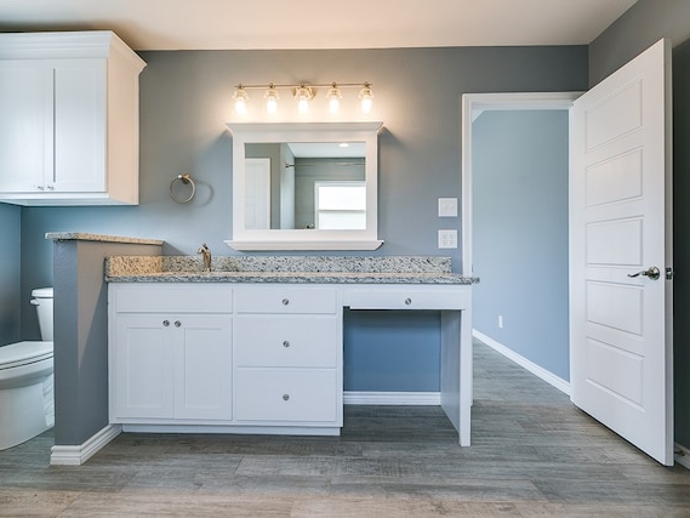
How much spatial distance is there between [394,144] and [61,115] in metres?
1.96

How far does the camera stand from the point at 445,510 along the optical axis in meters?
1.52

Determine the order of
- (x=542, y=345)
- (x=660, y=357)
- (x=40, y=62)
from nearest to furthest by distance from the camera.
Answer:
1. (x=660, y=357)
2. (x=40, y=62)
3. (x=542, y=345)

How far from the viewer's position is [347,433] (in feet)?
7.06

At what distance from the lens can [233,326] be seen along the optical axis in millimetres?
2025

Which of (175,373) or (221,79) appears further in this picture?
(221,79)

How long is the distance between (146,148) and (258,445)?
1943mm

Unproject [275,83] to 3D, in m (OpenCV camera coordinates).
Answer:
(-0.44, -1.12, 2.58)

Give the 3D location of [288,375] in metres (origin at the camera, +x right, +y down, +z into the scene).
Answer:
(-0.29, 0.59, 2.03)

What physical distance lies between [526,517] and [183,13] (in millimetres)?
2864

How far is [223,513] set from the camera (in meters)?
1.48

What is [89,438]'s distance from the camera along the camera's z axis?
6.14 ft

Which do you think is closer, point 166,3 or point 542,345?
point 166,3

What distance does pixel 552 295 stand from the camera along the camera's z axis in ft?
10.0

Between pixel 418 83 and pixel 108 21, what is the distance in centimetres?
186

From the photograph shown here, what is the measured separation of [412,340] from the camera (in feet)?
8.57

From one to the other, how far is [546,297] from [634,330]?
115 centimetres

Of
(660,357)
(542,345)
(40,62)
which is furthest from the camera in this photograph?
(542,345)

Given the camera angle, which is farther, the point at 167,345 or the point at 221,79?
the point at 221,79

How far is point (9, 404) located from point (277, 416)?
131 cm

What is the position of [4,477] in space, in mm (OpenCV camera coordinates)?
(-1462, 937, 1701)

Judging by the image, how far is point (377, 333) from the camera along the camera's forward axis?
103 inches

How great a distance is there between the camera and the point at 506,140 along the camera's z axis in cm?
393
